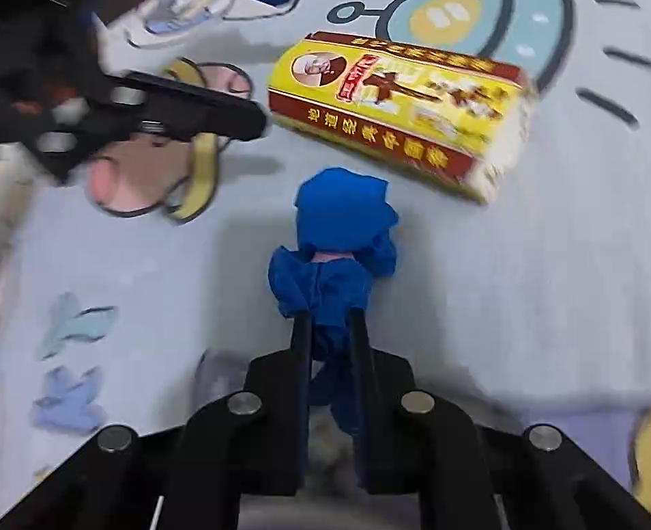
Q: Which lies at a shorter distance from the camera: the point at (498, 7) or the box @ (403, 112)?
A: the box @ (403, 112)
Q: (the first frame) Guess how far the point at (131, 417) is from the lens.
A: ~16.9 cm
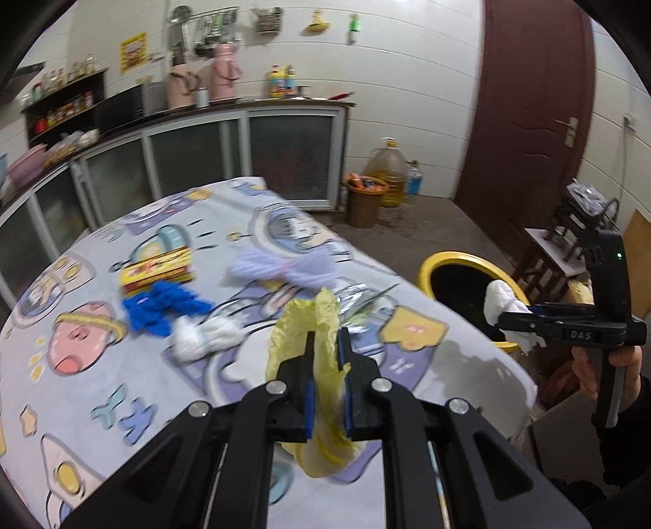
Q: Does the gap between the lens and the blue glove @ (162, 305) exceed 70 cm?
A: no
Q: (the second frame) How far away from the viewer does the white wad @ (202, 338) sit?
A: ~24.4 cm
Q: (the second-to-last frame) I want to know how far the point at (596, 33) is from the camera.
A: ~17.3 cm
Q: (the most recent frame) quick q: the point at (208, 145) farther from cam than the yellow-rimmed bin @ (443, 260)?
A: yes
